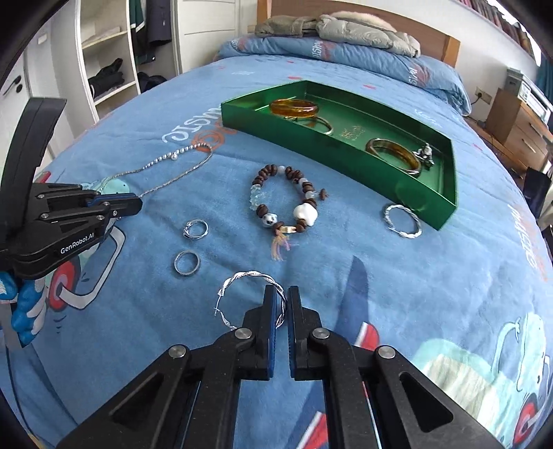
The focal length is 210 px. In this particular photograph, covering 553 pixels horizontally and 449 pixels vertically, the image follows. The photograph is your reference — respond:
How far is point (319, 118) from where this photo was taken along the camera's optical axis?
0.276m

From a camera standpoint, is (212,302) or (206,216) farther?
(206,216)

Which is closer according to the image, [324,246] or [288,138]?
[324,246]

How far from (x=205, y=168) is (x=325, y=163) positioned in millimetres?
125

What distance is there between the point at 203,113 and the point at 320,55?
101.4 centimetres

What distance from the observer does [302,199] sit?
0.179 meters

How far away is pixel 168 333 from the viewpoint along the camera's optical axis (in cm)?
11.7

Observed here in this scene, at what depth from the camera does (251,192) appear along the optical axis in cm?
18.5

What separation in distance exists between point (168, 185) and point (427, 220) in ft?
0.855

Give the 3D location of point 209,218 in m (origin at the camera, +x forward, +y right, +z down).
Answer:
(0.169, -0.059, -0.015)

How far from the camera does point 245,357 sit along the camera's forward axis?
69 millimetres

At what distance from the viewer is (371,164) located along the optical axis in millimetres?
177

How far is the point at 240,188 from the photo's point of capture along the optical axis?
0.188 metres

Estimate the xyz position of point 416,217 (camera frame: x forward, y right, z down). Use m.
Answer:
(0.171, 0.126, -0.017)

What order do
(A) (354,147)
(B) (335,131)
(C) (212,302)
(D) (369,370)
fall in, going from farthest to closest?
1. (B) (335,131)
2. (A) (354,147)
3. (C) (212,302)
4. (D) (369,370)

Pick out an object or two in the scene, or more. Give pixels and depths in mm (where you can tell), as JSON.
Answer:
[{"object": "green tray", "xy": [345, 172], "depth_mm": 201}, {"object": "darker bangle", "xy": [395, 150]}, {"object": "plain band", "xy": [186, 262]}, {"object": "stone", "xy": [195, 228], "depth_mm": 163}, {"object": "beaded bracelet", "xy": [287, 200]}, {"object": "amber bangle", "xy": [293, 107]}]

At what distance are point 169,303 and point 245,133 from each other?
21.7 centimetres

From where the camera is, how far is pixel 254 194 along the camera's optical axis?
0.178m
